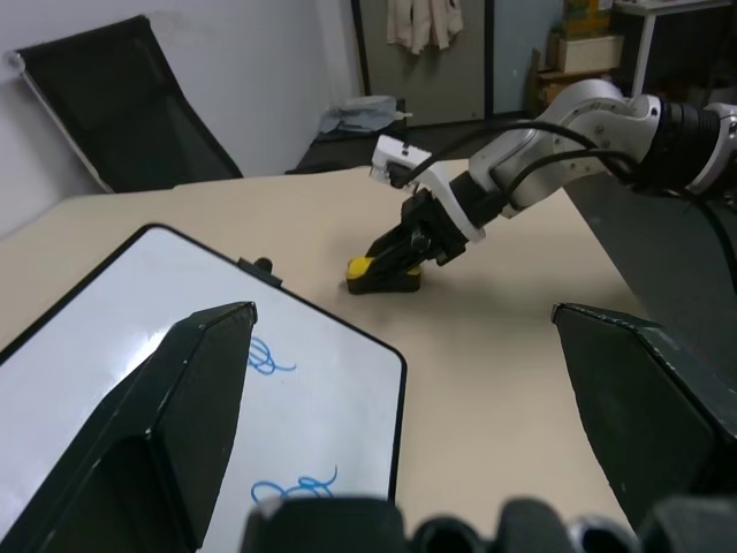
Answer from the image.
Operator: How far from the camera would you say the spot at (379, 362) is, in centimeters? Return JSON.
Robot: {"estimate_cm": 31.7}
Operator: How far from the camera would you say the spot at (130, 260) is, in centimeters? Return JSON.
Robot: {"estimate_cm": 27.0}
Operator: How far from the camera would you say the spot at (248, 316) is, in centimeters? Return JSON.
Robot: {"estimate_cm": 10.0}
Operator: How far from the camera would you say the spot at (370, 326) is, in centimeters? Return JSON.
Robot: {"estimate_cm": 38.1}
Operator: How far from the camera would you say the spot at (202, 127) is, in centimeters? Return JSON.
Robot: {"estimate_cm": 110.0}
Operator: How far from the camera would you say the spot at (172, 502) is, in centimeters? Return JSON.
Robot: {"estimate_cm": 6.4}
